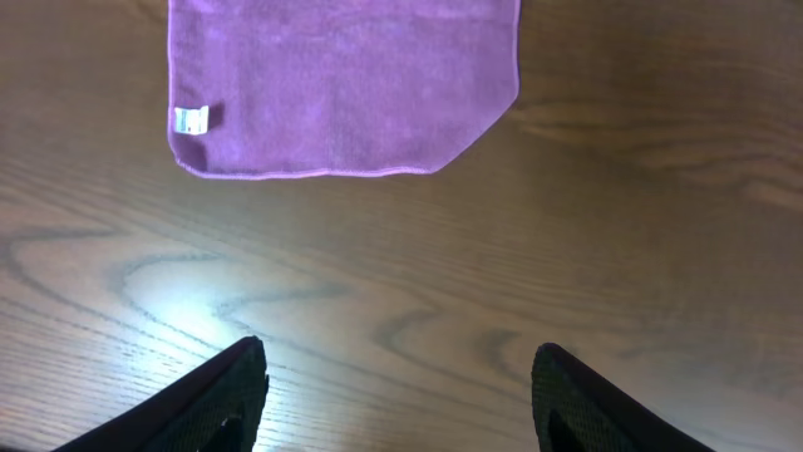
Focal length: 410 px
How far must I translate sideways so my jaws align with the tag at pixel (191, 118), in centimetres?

left: 17.7 centimetres

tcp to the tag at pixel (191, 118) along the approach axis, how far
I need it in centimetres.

approximately 27.6 centimetres

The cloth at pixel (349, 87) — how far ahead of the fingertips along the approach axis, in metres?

approximately 0.303 metres

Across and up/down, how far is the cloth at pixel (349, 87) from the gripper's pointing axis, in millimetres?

left: 45 millimetres, up: 32 millimetres

